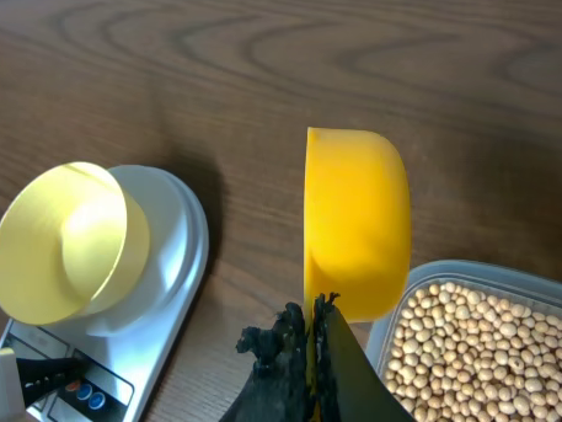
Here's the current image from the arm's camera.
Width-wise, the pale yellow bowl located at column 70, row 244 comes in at 12 cm.
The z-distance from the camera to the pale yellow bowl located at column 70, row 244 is 33 cm.
